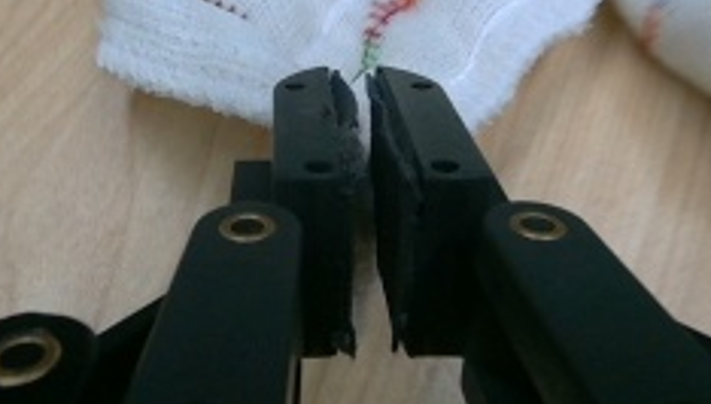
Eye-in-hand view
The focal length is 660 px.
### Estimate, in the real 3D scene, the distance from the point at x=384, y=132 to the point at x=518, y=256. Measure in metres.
0.032m

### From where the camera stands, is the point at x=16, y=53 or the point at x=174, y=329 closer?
the point at x=174, y=329

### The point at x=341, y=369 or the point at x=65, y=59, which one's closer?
the point at x=341, y=369

